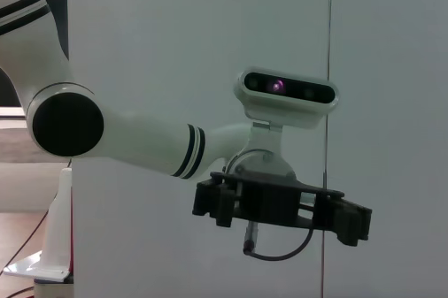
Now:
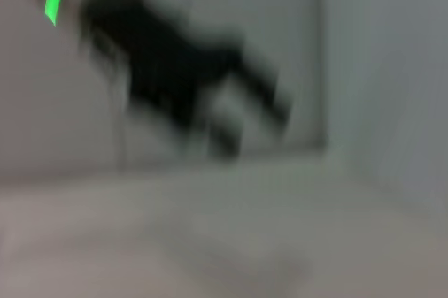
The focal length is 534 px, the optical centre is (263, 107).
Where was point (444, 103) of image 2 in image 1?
out of view
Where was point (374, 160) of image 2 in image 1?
out of view
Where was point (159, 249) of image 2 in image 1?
out of view
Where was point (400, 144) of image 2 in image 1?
out of view
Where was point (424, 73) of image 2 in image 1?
out of view
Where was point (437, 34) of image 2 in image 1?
out of view
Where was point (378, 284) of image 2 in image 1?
out of view
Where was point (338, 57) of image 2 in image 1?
out of view
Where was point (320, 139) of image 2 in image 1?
out of view
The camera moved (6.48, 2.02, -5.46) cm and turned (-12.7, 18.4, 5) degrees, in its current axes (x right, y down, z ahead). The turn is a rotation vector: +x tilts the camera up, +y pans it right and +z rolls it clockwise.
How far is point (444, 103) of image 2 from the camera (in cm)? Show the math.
Match in image 1: out of view, so can't triangulate
Depth ≈ 68.6 cm
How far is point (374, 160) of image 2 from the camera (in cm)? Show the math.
Match in image 1: out of view, so can't triangulate
Depth ≈ 88.8 cm
